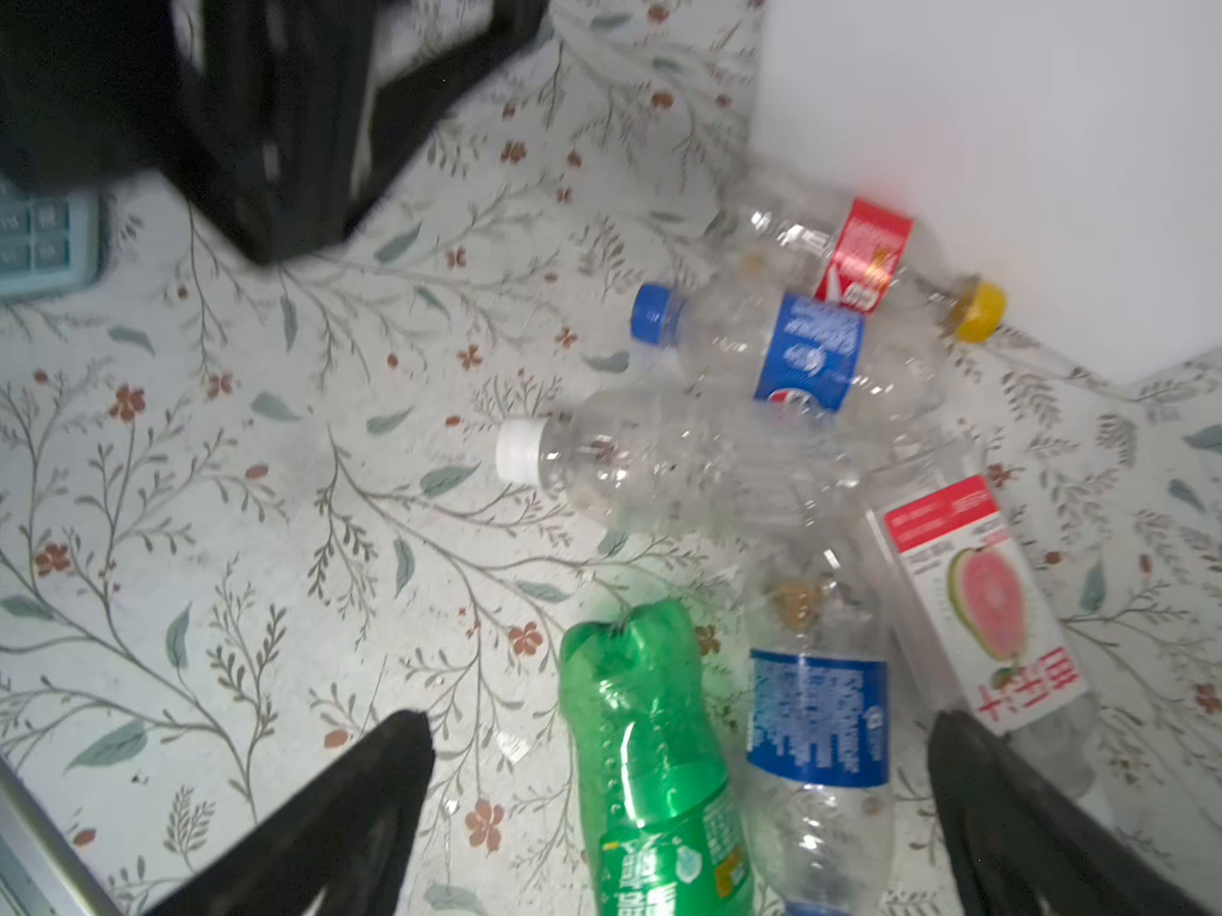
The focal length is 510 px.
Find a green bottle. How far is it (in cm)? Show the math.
Location: (661, 822)
Edges: (578, 784), (721, 755)
Size in the image = sqrt((721 - 578)**2 + (784 - 755)**2) = 146 px
Physical size ~ 5.5 cm
Depth = focal length * physical size / size in the image = 510 * 5.5 / 146 = 19.2 cm
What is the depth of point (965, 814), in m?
0.087
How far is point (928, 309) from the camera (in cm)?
28.6
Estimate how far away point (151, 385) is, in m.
0.278
